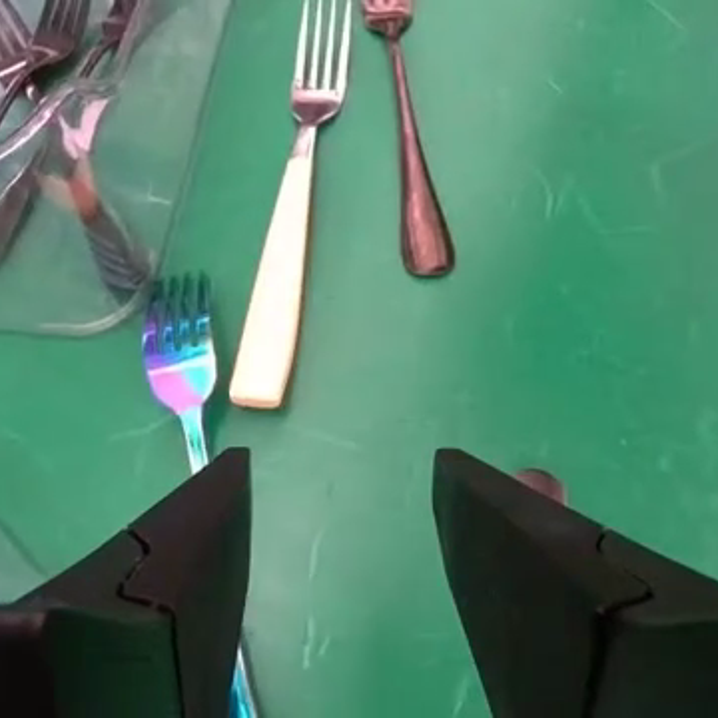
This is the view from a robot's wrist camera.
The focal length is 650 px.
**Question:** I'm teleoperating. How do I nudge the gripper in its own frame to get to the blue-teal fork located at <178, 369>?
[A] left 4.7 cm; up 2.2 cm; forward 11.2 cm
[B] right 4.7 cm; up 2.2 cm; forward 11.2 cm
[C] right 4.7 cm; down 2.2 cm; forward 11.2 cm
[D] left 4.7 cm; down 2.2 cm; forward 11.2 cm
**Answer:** [D] left 4.7 cm; down 2.2 cm; forward 11.2 cm

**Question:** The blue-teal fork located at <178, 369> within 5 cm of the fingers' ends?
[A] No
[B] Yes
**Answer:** [A] No

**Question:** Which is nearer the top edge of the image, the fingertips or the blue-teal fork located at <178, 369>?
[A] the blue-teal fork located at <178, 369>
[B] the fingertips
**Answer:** [A] the blue-teal fork located at <178, 369>

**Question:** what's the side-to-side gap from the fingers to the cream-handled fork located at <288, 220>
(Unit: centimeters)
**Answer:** Left 0.9 cm

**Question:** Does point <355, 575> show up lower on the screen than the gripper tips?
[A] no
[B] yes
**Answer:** [B] yes

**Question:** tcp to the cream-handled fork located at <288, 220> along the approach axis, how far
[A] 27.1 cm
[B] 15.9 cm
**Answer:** [B] 15.9 cm

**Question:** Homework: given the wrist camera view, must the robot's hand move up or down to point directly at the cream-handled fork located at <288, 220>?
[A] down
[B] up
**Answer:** [B] up

